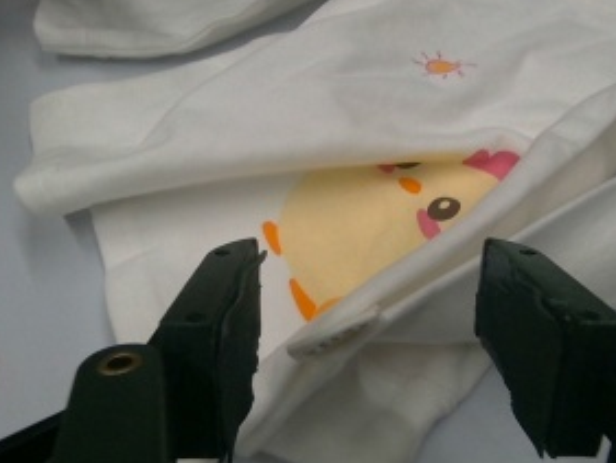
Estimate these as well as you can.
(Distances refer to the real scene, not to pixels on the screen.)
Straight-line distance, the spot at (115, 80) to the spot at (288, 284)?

0.167m

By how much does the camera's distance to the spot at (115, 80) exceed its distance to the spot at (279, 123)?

0.078m

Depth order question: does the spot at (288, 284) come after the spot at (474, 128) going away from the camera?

No

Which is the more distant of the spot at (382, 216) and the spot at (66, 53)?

The spot at (66, 53)

